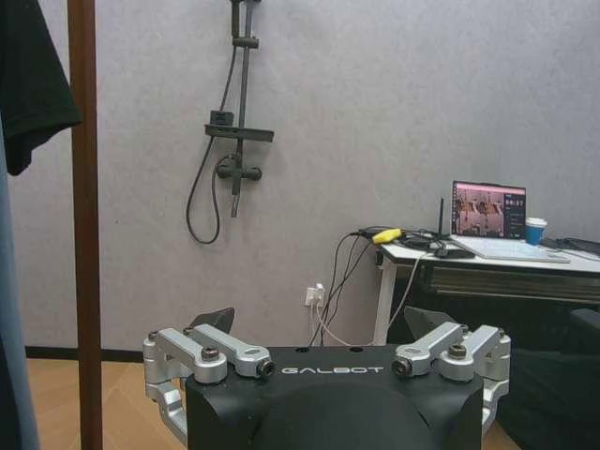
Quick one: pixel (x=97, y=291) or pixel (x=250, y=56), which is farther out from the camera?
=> pixel (x=250, y=56)
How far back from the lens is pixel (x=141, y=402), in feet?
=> 4.9 ft
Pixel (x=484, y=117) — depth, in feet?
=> 5.5 ft
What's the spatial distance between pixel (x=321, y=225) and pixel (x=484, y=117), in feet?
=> 2.9 ft
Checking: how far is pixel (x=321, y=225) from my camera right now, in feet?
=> 5.6 ft
